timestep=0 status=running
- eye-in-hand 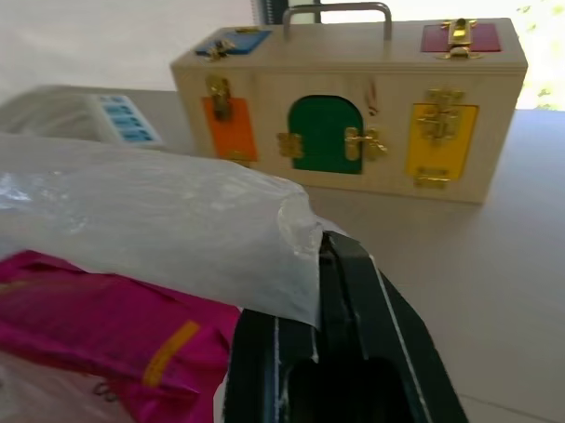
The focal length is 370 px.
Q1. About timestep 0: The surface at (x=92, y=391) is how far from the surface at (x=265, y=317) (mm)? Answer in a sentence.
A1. The segment joining the surface at (x=265, y=317) and the surface at (x=92, y=391) has a length of 193 mm.

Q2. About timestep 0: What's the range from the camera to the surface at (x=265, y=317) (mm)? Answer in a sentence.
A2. The range from the camera to the surface at (x=265, y=317) is 61 mm.

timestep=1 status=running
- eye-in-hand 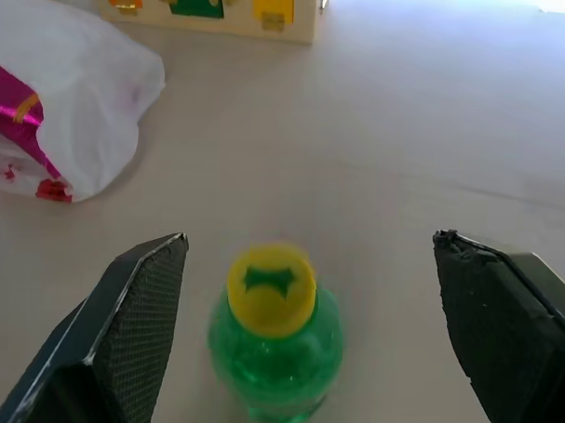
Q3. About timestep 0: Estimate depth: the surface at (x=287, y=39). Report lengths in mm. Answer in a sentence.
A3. The surface at (x=287, y=39) lies at roughly 348 mm from the camera.

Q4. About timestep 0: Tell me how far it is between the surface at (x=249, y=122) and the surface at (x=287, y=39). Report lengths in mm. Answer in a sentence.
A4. In the real scene, the surface at (x=249, y=122) and the surface at (x=287, y=39) are separated by 87 mm, point to point.

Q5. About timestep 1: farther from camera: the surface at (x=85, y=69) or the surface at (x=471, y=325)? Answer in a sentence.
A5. Measured from the camera, the farther of the surface at (x=85, y=69) and the surface at (x=471, y=325) is the surface at (x=85, y=69).

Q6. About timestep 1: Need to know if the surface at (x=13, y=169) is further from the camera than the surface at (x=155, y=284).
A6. yes

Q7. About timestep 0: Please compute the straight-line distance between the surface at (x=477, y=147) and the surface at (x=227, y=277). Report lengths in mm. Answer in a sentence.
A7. The surface at (x=227, y=277) lies at a distance from the surface at (x=477, y=147) of about 286 mm.

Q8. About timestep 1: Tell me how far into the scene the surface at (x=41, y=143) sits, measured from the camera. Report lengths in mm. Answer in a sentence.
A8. By my estimate, the surface at (x=41, y=143) is 275 mm from the camera.

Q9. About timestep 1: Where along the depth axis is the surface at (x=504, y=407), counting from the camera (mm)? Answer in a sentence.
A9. The depth of the surface at (x=504, y=407) is 68 mm.

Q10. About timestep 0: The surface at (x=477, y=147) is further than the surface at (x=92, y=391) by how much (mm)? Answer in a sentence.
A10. Along the optical axis, the surface at (x=477, y=147) lies beyond the surface at (x=92, y=391) by 91 mm.

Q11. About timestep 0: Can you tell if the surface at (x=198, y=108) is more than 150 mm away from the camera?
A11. yes

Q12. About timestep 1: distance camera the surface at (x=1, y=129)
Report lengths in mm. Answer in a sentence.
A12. Relative to the camera, the surface at (x=1, y=129) sits at a depth of 294 mm.

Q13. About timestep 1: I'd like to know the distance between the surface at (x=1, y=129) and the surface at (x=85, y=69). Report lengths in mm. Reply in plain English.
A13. Straight-line distance, the surface at (x=1, y=129) to the surface at (x=85, y=69): 84 mm.

